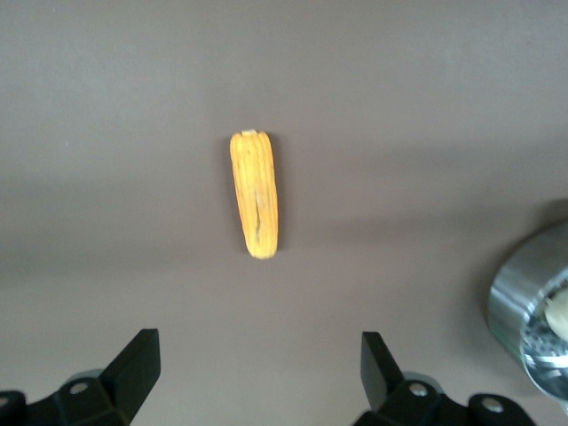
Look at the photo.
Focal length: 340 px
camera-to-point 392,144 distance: 42.2 cm
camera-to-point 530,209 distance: 44.6 cm
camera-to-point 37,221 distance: 45.4 cm
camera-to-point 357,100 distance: 40.7 cm
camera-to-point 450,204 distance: 44.5 cm
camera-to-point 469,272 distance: 47.5 cm
